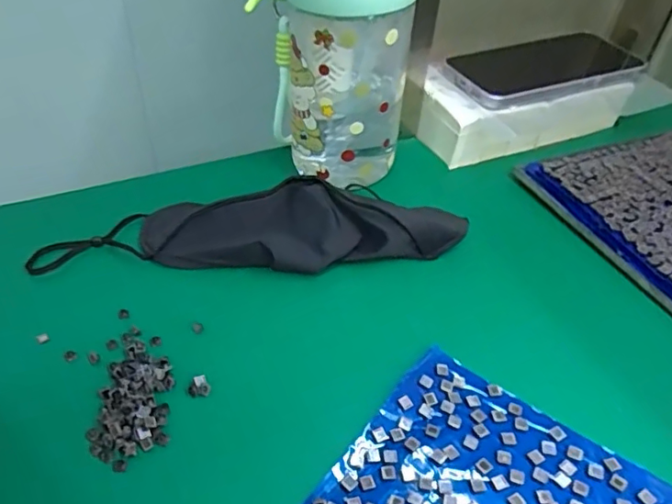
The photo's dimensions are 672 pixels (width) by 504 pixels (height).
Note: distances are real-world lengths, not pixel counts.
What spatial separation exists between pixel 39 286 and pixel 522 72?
439 millimetres

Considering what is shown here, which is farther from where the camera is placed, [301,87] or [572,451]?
[301,87]

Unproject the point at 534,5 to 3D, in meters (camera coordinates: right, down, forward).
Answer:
(0.165, -0.210, 0.499)

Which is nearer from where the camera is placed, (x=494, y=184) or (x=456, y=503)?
(x=456, y=503)

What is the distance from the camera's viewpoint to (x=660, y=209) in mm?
408

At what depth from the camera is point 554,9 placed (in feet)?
1.678

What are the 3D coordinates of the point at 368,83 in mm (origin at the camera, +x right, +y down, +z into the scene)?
(21, -123, 408)

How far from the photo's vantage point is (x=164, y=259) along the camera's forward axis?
0.350m

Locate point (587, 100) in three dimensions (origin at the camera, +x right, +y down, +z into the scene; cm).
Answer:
(19.9, -12.2, 47.6)

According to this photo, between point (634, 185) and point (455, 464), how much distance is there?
27.4cm

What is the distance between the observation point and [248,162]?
0.460 m

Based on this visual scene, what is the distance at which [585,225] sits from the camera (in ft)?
1.305

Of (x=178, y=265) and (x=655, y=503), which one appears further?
(x=178, y=265)

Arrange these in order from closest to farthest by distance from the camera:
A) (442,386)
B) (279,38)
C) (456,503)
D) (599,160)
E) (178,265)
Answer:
(456,503)
(442,386)
(178,265)
(279,38)
(599,160)

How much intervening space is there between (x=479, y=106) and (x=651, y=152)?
0.458 ft

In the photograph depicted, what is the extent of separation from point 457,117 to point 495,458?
0.265 meters

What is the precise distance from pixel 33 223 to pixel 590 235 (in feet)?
1.281

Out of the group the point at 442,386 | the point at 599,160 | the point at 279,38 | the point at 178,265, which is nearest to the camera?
the point at 442,386

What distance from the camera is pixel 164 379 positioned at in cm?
28.2

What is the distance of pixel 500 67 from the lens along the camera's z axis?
0.502 meters

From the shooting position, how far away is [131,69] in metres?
0.651

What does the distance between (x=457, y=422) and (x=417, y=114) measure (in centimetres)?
27.8

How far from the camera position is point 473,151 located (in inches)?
18.06
